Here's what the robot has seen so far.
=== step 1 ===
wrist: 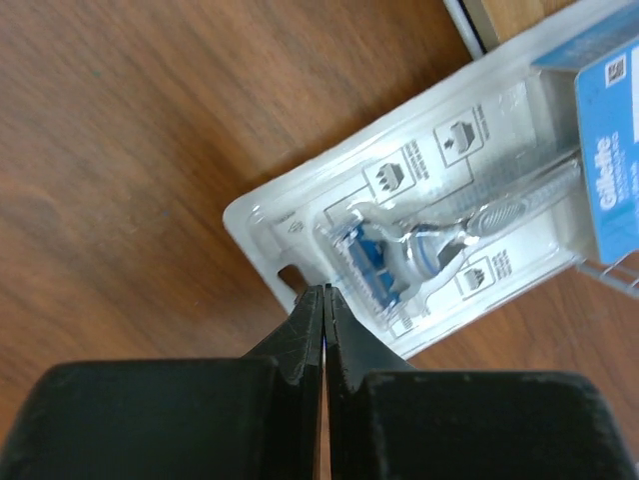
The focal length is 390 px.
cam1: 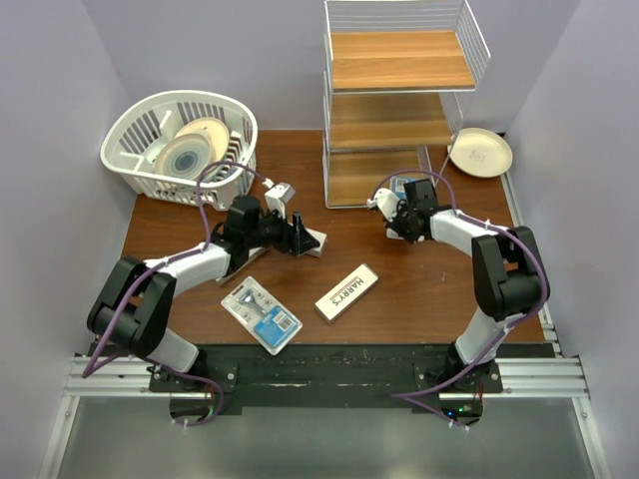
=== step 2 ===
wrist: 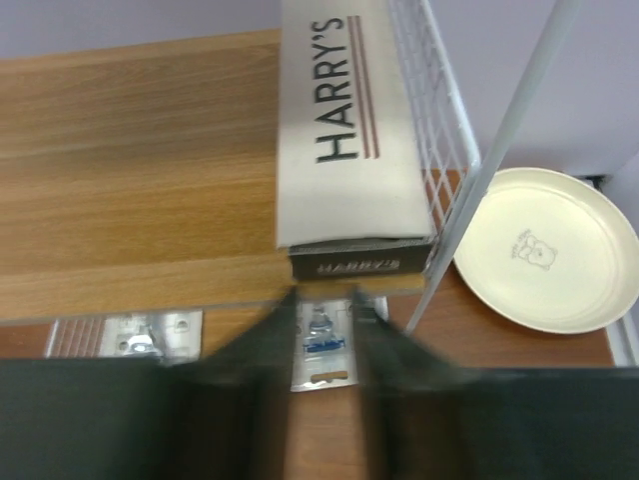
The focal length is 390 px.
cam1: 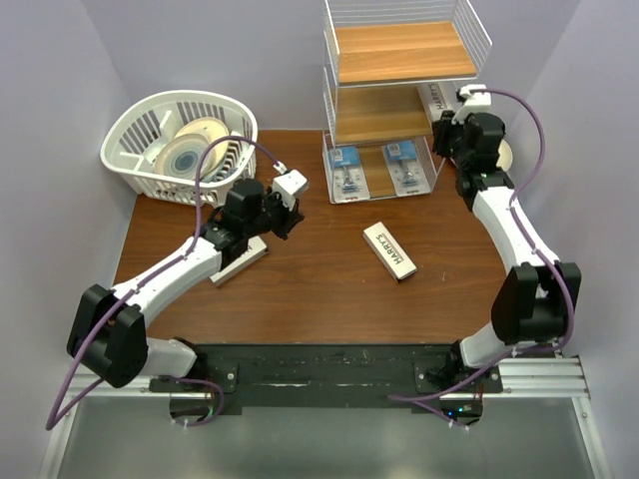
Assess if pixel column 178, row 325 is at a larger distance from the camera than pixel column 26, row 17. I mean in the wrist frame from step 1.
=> Yes.
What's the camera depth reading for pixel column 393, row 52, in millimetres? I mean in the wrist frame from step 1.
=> 134
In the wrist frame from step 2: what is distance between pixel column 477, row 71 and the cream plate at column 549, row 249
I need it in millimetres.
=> 210
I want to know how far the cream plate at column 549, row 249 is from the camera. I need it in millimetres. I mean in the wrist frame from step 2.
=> 438
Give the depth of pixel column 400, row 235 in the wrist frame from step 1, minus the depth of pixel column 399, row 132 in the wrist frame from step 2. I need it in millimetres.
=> -23
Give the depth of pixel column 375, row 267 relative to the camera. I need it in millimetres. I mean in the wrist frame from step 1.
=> 145
